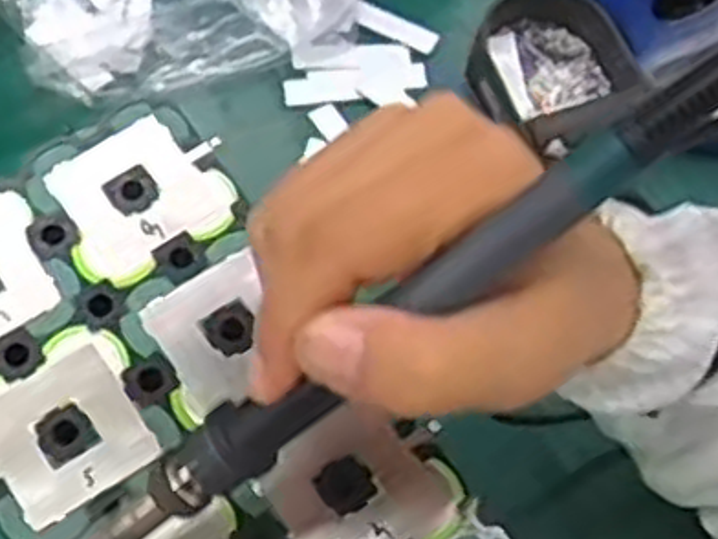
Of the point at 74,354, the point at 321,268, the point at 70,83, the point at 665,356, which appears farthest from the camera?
the point at 70,83

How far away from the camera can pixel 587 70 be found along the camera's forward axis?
2.023 ft

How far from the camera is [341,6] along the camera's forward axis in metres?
0.625

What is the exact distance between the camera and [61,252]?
0.404 meters

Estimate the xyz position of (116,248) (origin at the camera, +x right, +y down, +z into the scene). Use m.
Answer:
(-0.090, -0.008, 0.407)

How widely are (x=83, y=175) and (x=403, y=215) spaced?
19.4cm

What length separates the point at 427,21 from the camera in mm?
631

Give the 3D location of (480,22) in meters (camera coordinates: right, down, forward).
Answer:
(0.064, -0.131, 0.609)

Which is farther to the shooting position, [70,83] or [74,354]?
[70,83]

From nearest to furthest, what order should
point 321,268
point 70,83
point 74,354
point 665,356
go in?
point 321,268 → point 665,356 → point 74,354 → point 70,83

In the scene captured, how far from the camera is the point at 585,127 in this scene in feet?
1.880

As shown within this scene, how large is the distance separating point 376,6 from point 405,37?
0.080ft

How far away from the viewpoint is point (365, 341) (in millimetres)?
259

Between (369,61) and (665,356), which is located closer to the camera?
(665,356)

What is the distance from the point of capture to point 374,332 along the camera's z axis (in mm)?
259

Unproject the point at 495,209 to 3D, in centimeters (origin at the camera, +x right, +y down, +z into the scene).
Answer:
(3.1, -1.3, 25.9)

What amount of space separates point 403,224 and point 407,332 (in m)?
0.025

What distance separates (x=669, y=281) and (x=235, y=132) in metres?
0.309

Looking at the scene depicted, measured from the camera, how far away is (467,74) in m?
0.607

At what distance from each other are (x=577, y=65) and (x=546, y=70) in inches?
0.74

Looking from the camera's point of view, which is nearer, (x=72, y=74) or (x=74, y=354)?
(x=74, y=354)

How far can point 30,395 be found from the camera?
38.0 centimetres

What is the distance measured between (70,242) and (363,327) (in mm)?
183
